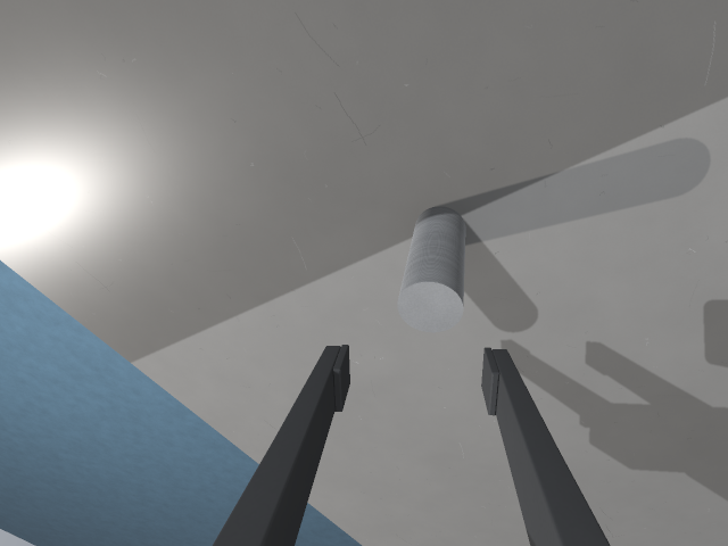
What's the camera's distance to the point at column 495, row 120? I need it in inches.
Roughly 7.5 inches.
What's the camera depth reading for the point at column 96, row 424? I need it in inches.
Roughly 88.4 inches.
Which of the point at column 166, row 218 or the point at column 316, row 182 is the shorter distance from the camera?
The point at column 316, row 182.
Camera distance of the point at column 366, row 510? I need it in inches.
Roughly 17.6 inches.
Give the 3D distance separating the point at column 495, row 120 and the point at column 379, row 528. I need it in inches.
Roughly 17.9 inches.
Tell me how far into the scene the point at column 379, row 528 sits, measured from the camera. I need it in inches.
Roughly 18.4 inches.
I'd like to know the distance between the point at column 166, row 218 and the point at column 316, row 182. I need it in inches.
Roughly 4.0 inches.
